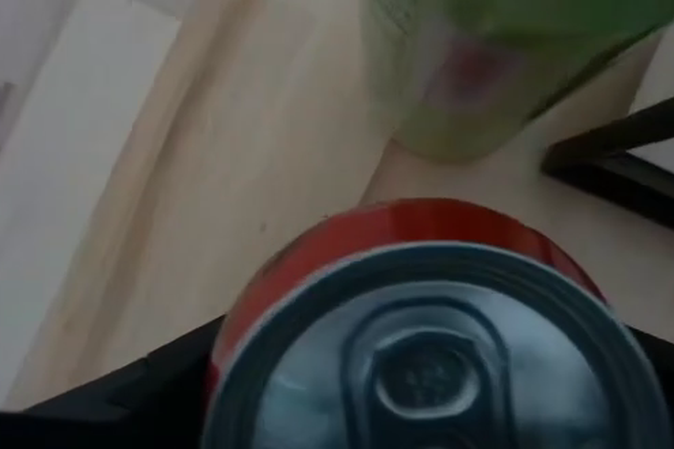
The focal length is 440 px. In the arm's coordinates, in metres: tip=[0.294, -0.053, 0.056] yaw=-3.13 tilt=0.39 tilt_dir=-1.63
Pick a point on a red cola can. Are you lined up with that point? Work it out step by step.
Red cola can: at (430, 365)
Where the gripper would land: (415, 325)
Gap right in the picture ≈ -0.003 m
Gap up in the picture ≈ 0.001 m
Picture right, in the arm's axes = (cos(yaw), sin(yaw)) = (cos(-3.13), sin(-3.13)) = (-1.000, -0.012)
Picture up, in the arm's axes = (-sin(yaw), cos(yaw)) = (0.012, -1.000)
Move = gap right × picture right + gap up × picture up = -0.003 × (-1.000, -0.012) + 0.001 × (0.012, -1.000) = (0.003, -0.001) m
New position = tip + move = (0.294, -0.053) + (0.003, -0.001) = (0.297, -0.054) m
Length of the move = √(0.003² + (-0.001)²) = 0.003 m
Lined up (within 0.02 m)? 0.003 < 0.02, so yes
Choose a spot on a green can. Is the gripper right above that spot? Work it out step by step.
Green can: at (475, 61)
Where the gripper would land: (415, 325)
Gap right in the picture ≈ 0.008 m
Gap up in the picture ≈ 0.052 m
Picture right, in the arm's axes = (cos(yaw), sin(yaw)) = (cos(-3.13), sin(-3.13)) = (-1.000, -0.012)
Picture up, in the arm's axes = (-sin(yaw), cos(yaw)) = (0.012, -1.000)
Move = gap right × picture right + gap up × picture up = 0.008 × (-1.000, -0.012) + 0.052 × (0.012, -1.000) = (-0.007, -0.052) m
New position = tip + move = (0.294, -0.053) + (-0.007, -0.052) = (0.287, -0.105) m
Length of the move = √((-0.007)² + (-0.052)²) = 0.052 m
Lined up (within 0.02 m)? 0.052 ≥ 0.02, so no
